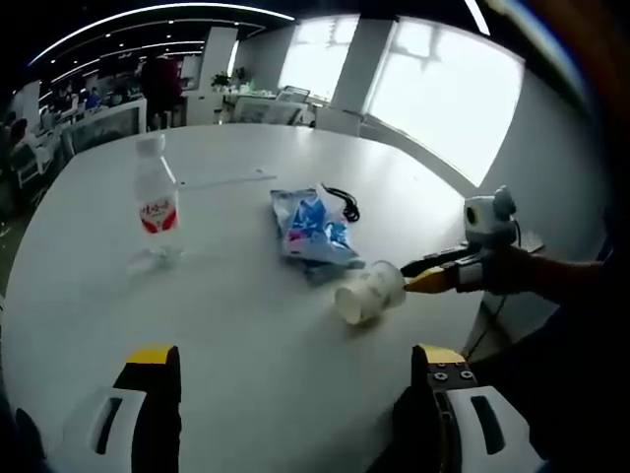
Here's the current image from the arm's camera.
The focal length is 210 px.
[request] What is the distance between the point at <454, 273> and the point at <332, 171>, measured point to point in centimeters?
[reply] Roughly 44.9 centimetres.
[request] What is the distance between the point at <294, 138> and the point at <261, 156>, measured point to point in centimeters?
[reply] Roughly 25.1 centimetres.
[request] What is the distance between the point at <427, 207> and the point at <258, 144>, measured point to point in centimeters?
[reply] Roughly 58.5 centimetres.
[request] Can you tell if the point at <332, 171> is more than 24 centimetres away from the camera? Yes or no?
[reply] Yes.
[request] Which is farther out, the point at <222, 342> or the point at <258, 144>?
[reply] The point at <258, 144>.
